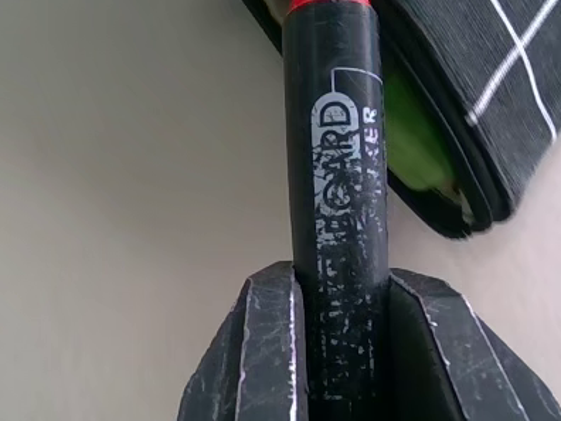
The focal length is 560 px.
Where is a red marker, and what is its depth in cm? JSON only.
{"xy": [337, 206], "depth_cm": 8.9}
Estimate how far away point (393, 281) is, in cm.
9.0
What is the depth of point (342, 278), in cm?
8.6
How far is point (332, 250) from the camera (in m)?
0.087
